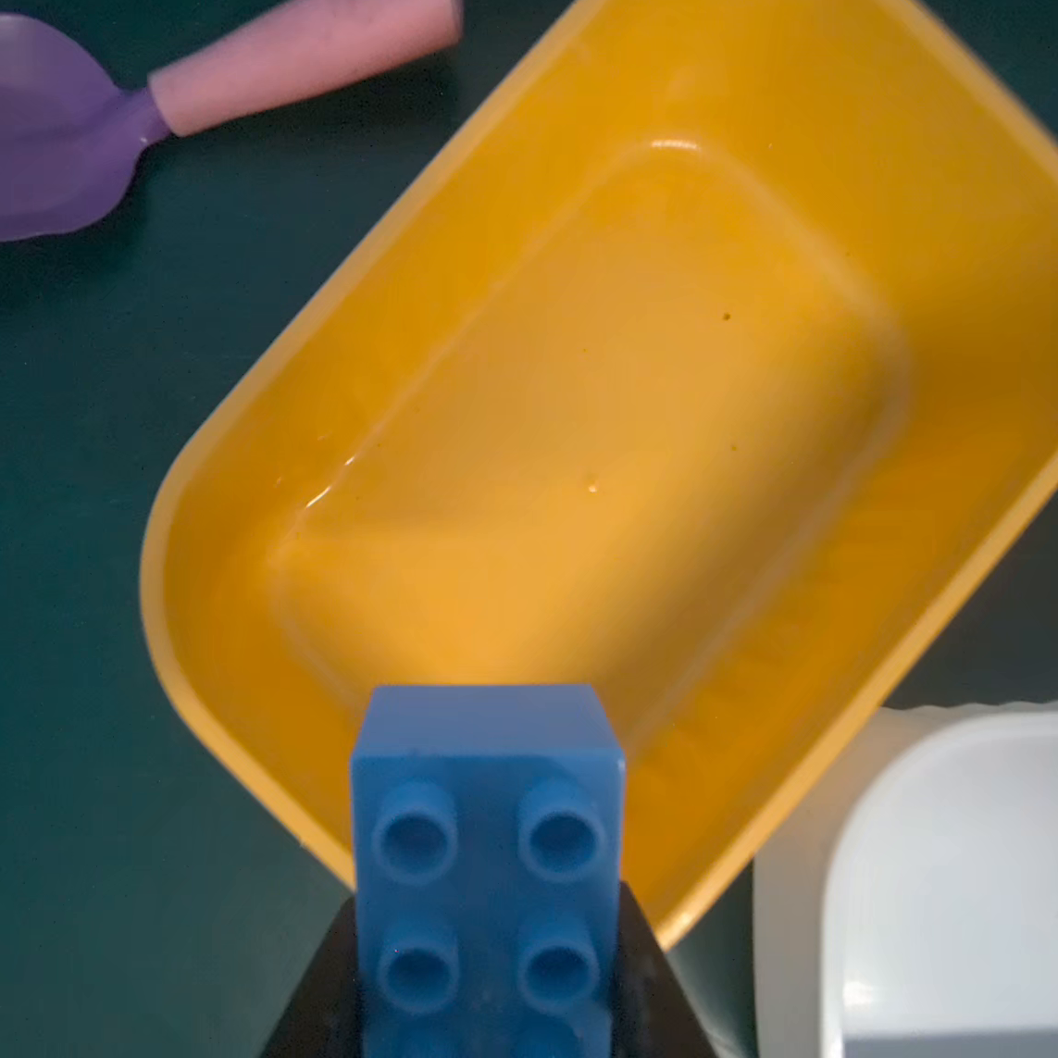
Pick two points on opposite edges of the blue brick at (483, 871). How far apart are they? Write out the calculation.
Real size ≈ 3.0 cm
Edge pixels: (357, 871), (618, 871)
Size in the image = 618 − 357 = 261 px
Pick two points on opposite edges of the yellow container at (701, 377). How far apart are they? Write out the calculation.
Real size ≈ 24.0 cm
Edge pixels: (303, 841), (977, 64)
Size in the image = √((977 − 303)² + (841 − 64)²) = 1029 px
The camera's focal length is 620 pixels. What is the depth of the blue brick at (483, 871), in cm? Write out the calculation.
Depth = focal length × real size ÷ size in the image = 620 × 3.0 ÷ 261 = 7.1 cm
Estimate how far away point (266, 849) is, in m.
0.21
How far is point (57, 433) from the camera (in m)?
0.21
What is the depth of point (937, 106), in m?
0.16
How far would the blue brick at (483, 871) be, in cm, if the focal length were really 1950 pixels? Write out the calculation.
Depth = focal length × real size ÷ size in the image = 1950 × 3.0 ÷ 261 = 22.4 cm
